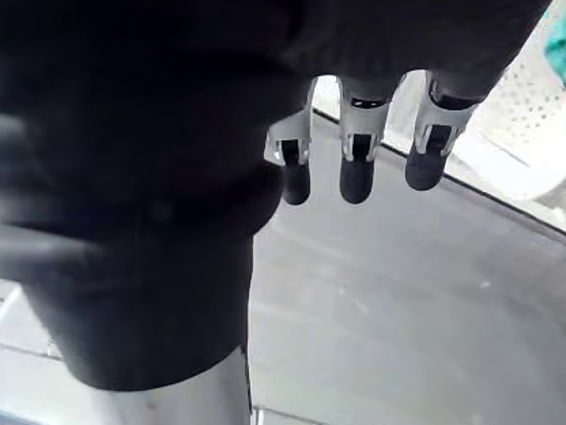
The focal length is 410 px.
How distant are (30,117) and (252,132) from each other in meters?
0.027

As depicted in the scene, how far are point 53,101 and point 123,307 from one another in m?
0.029

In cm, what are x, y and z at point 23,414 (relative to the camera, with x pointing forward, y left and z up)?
(14.4, 9.5, -7.3)

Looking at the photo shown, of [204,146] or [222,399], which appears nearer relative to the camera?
[204,146]

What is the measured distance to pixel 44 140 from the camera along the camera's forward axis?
50mm

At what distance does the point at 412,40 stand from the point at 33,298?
2.80 inches

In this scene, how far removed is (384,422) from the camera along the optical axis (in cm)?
19.6

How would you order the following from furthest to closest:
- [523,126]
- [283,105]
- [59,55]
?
[523,126], [283,105], [59,55]

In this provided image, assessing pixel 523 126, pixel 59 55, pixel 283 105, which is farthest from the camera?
pixel 523 126

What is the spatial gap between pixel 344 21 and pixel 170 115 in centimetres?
2.9

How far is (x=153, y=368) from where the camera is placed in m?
0.066

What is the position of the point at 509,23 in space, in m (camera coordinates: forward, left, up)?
(0.073, -0.038, 0.032)

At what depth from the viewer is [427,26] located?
0.223 ft

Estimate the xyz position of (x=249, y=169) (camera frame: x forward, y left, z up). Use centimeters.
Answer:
(6.4, 0.5, 0.6)

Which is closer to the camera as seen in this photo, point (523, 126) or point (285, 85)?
point (285, 85)

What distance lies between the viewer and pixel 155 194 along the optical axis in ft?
0.176

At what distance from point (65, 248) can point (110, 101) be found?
0.85 inches

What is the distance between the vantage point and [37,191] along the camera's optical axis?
0.178ft

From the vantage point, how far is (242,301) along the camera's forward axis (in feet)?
0.252

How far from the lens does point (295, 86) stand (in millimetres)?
65

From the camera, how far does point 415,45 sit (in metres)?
0.072

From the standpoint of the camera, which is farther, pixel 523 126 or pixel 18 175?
pixel 523 126
